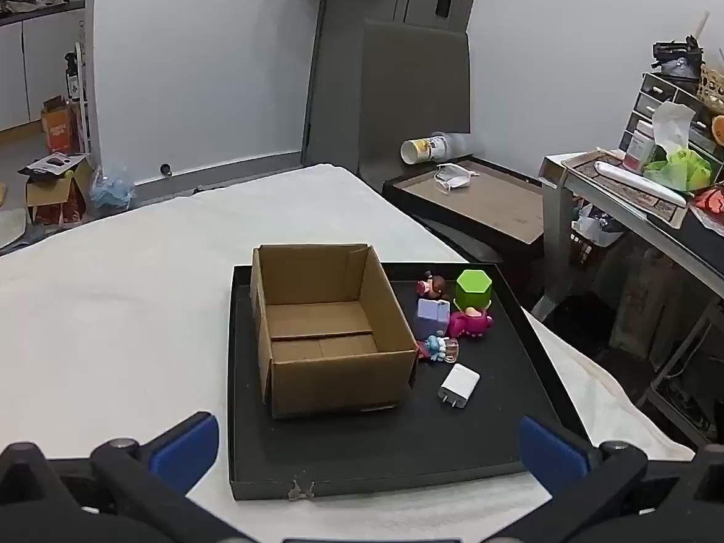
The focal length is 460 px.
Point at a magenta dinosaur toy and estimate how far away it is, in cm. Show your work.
Location: (469, 322)
Edge pixels: (448, 324), (493, 320)
Apparent size = sqrt((493 - 448)^2 + (324 - 320)^2) = 45 px
Physical size: about 6.6 cm
Depth = focal length * physical size / apparent size = 460 * 6.6 / 45 = 67.5 cm
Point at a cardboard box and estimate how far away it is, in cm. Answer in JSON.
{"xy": [335, 338], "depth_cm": 59.5}
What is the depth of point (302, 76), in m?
1.798
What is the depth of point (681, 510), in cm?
6.0
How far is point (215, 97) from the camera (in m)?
1.623
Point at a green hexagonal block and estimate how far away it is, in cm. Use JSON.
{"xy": [472, 291], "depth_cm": 65.0}
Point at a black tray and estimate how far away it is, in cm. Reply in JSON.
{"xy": [421, 441], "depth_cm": 50.7}
